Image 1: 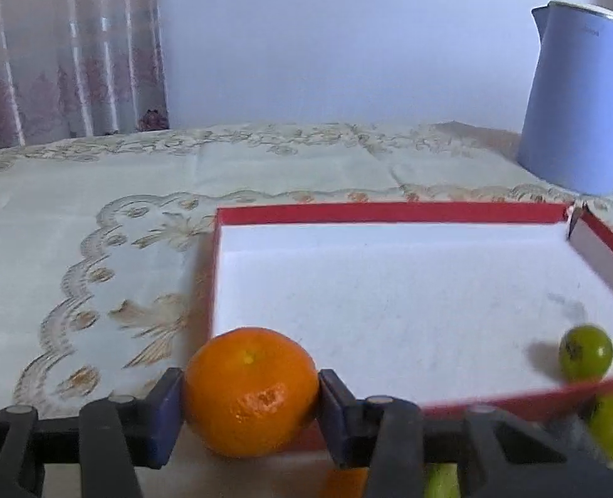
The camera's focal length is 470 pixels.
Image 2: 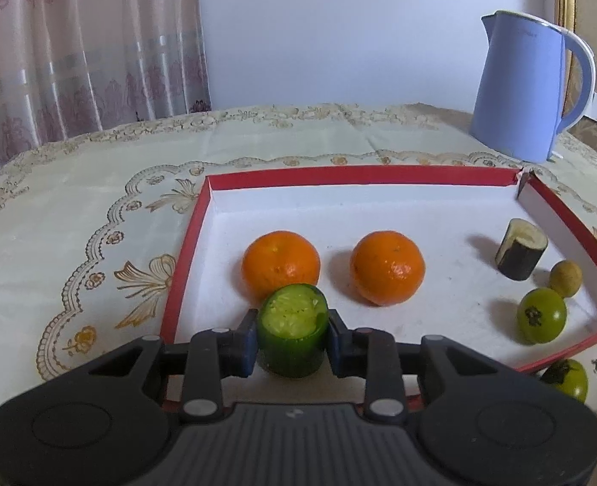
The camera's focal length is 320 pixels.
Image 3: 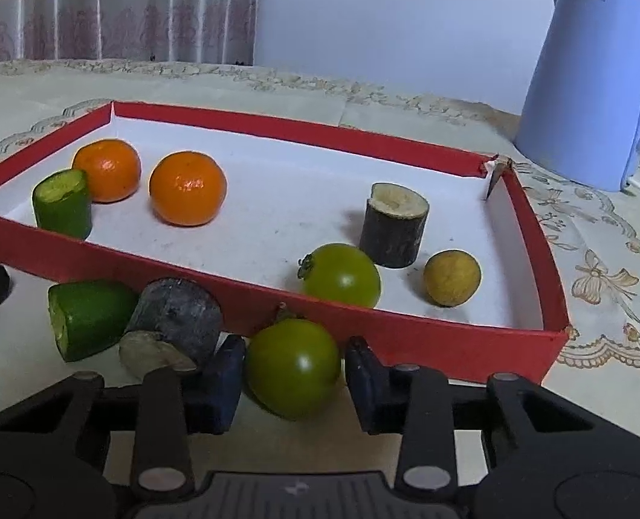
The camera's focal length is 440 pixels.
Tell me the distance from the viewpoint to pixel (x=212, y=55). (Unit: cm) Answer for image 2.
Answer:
106.3 centimeters.
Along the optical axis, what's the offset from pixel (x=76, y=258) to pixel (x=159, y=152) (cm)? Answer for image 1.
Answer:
Depth difference is 21.2 centimeters.
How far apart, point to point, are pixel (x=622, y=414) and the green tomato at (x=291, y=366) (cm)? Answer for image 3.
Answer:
About 16.4 centimeters apart.
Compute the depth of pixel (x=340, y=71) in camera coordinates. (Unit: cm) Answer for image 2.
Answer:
Approximately 99.5 centimeters.
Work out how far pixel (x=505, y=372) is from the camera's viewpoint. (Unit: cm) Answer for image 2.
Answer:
Close to 6.5 centimeters.
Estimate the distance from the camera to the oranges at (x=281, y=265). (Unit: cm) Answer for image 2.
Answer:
Somewhere near 17.1 centimeters.
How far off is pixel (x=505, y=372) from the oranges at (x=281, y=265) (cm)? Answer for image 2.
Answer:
Estimated: 12.5 centimeters.
